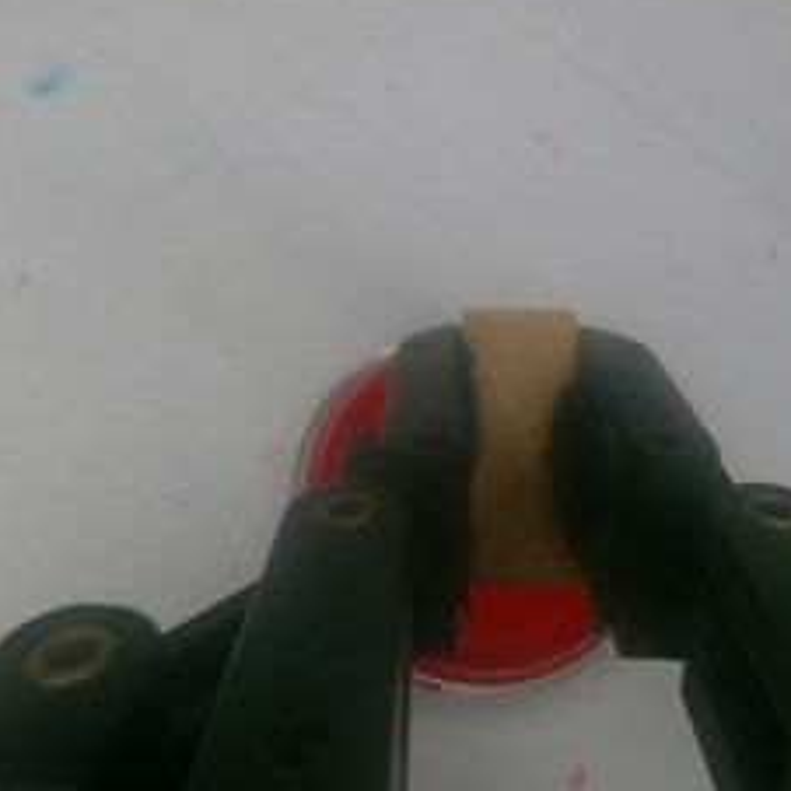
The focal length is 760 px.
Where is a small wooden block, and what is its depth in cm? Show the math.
Pixel: (523, 341)
Opposite edges: (519, 311), (526, 581)
Span in pixels = sqrt((526 - 519)^2 + (581 - 311)^2) = 270 px
Real span: about 3.5 cm
Depth = focal length * real span / span in pixels = 760 * 3.5 / 270 = 9.9 cm
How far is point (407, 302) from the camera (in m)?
0.194
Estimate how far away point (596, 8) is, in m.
0.249
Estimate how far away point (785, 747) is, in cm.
5.8
